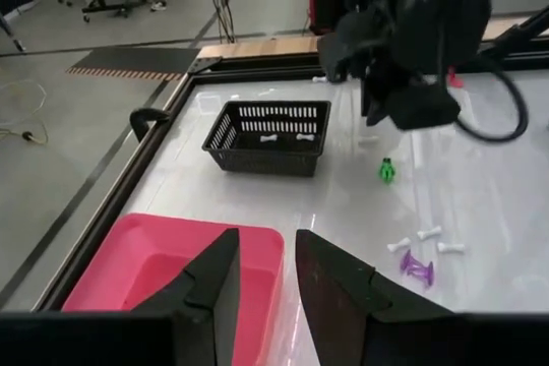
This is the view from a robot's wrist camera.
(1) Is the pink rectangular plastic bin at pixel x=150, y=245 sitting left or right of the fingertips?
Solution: Left.
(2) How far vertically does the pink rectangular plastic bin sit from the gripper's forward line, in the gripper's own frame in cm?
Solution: 14 cm down.
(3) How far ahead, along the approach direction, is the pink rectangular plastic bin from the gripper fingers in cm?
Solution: 24 cm.
